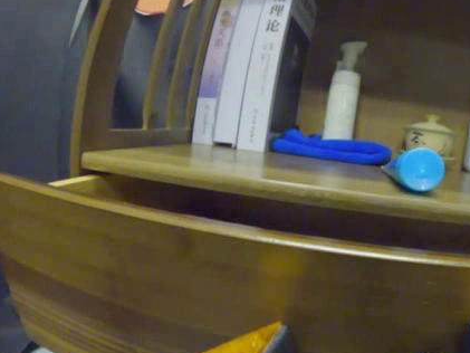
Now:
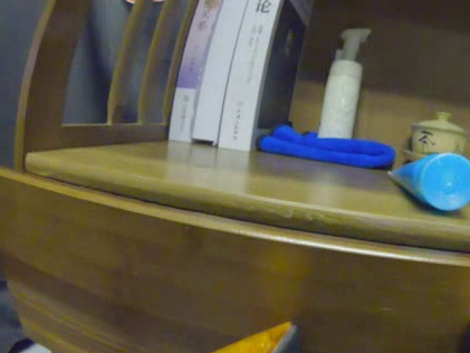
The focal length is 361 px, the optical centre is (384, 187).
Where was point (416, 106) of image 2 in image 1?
[410, 110]
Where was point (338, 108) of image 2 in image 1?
[340, 113]
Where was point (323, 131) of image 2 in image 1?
[326, 133]
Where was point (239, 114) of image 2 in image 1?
[254, 120]
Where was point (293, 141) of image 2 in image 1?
[300, 142]
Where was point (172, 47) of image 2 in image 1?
[194, 62]
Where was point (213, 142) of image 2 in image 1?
[232, 144]
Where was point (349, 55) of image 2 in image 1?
[349, 65]
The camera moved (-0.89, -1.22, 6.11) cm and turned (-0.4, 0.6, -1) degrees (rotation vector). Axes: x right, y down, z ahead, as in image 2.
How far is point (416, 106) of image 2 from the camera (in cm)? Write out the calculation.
Match in image 1: (410, 110)
Lens distortion: too large to triangulate
Depth by eye: about 49.8 cm
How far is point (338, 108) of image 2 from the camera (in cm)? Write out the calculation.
Match in image 1: (340, 113)
Lens distortion: too large to triangulate
Depth by eye: about 44.1 cm
